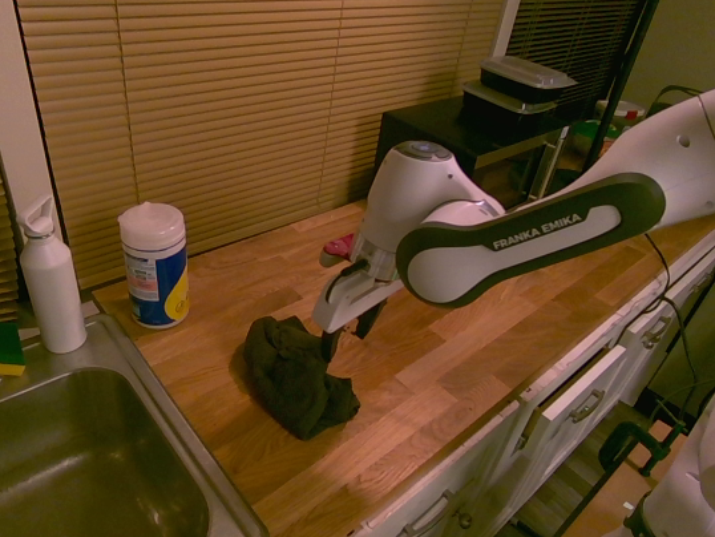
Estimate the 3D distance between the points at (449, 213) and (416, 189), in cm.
5.0
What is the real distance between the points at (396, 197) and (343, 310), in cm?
16.6
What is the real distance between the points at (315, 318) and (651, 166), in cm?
41.3
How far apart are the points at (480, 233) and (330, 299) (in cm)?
22.4
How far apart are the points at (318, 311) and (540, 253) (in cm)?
29.3
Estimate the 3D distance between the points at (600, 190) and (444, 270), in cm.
15.9
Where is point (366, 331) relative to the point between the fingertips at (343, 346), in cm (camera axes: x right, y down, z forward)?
3.7, -2.1, 1.3
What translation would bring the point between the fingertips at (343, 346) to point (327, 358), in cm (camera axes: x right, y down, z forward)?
-2.7, 1.1, -3.9
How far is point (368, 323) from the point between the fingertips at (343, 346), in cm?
5.4
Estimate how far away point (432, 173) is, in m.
0.617
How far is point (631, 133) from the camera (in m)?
0.510
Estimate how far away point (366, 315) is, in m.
0.841
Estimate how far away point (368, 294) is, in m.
0.734
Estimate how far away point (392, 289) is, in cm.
79.3
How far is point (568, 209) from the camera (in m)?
0.493
